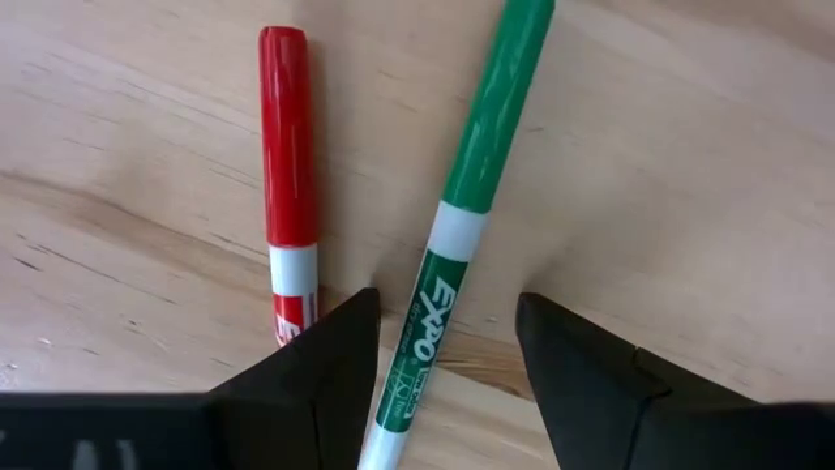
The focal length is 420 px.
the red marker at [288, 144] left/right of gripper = left
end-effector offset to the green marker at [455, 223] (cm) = left by 0.3, up by 2.8 and back by 1.2
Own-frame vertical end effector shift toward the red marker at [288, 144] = up
